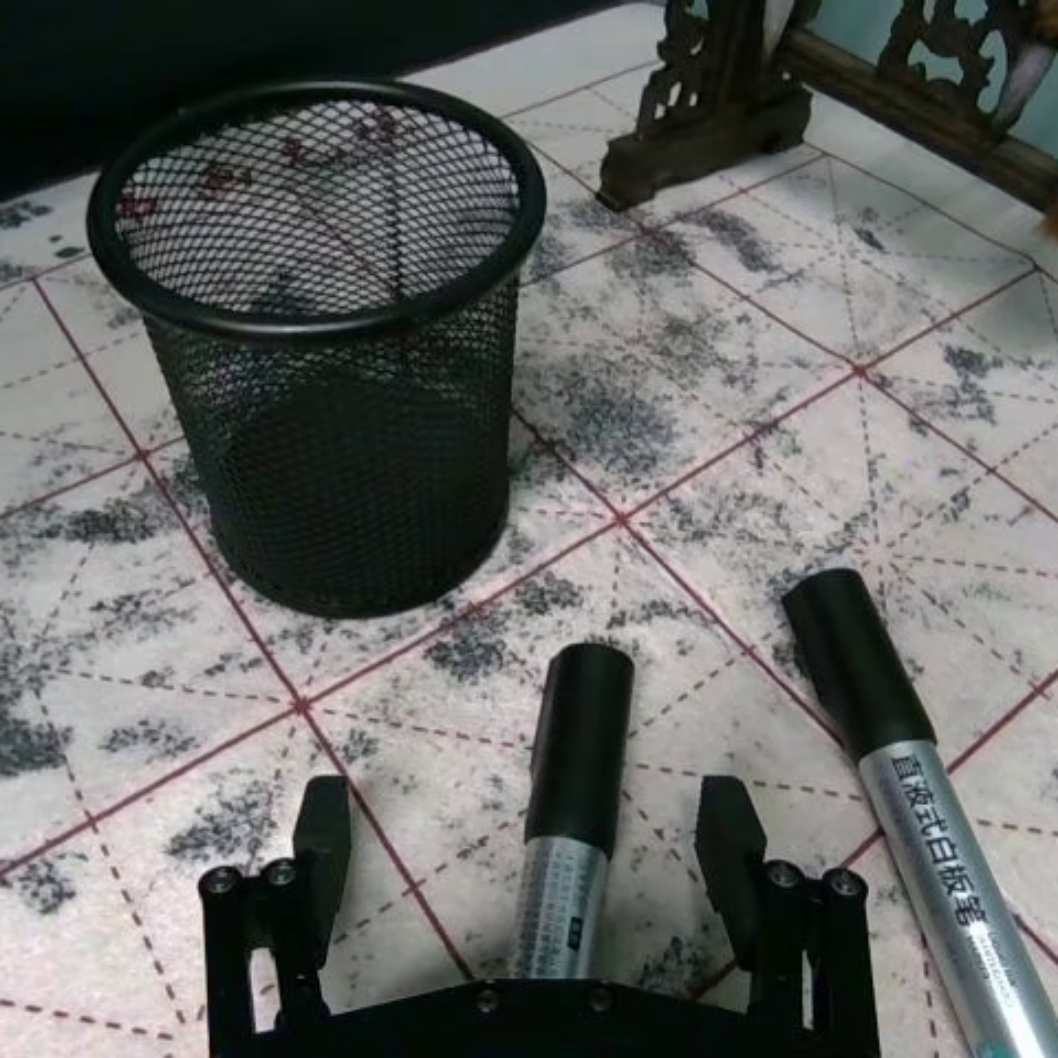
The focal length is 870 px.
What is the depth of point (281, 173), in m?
0.214
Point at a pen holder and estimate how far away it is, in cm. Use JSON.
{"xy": [318, 351], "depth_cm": 15.2}
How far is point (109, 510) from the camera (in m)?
0.243
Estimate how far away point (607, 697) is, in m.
0.195
